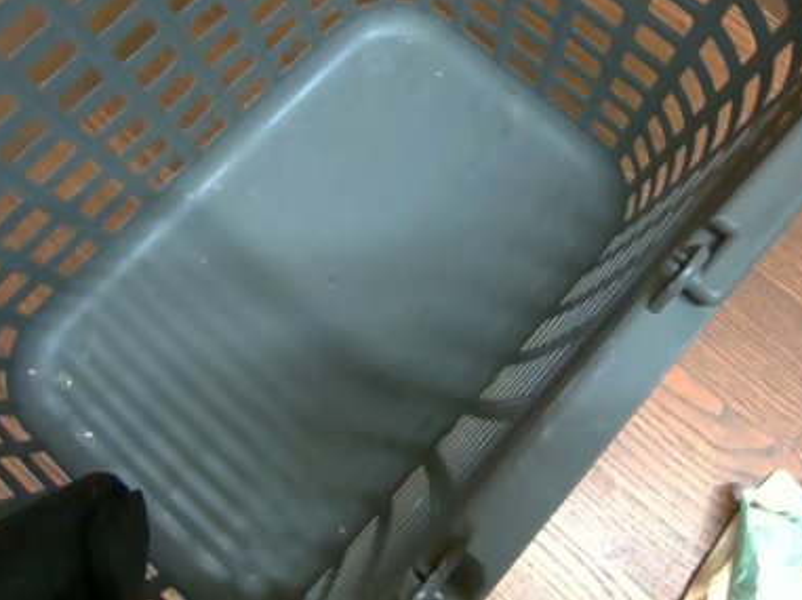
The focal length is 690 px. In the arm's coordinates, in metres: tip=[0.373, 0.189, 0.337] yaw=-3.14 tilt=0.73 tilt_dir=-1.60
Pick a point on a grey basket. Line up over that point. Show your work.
Grey basket: at (339, 293)
Where the gripper would land: (454, 497)
Gap right in the picture ≈ -0.069 m
Gap up in the picture ≈ 0.109 m
Picture right, in the arm's axes = (cos(yaw), sin(yaw)) = (cos(-3.14), sin(-3.14)) = (-1.000, -0.002)
Picture up, in the arm's axes = (-sin(yaw), cos(yaw)) = (0.002, -1.000)
Move = gap right * picture right + gap up * picture up = -0.069 * (-1.000, -0.002) + 0.109 * (0.002, -1.000) = (0.069, -0.109) m
New position = tip + move = (0.373, 0.189) + (0.069, -0.109) = (0.442, 0.080) m
Length of the move = sqrt(0.069^2 + (-0.109)^2) = 0.129 m
Lined up before moving (within 0.02 m)? 0.129 >= 0.02, so no
